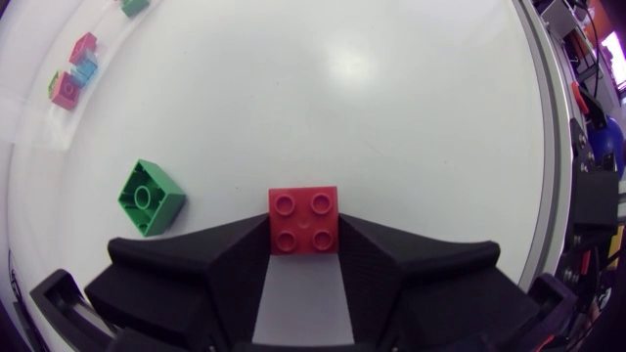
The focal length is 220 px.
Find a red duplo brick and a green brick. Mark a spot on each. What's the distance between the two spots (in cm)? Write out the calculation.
Red duplo brick: at (304, 209), depth ≈ 9.2 cm
Green brick: at (150, 198), depth ≈ 9.8 cm
Difference across the image ≈ 8.4 cm
Depth difference = 9.8 - 9.2 = 0.6 cm
Distance = sqrt(difference across the image^2 + depth difference^2) = sqrt(8.4^2 + 0.6^2) = 8.4 cm
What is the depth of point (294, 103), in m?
0.13
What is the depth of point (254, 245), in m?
0.07
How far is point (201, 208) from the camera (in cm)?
11.8
